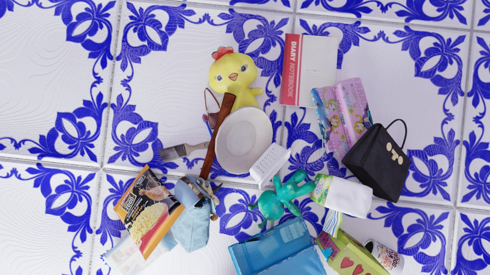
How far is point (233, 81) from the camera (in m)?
0.913
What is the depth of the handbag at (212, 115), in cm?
98.5
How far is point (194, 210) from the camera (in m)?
0.865
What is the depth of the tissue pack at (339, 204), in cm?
88.8
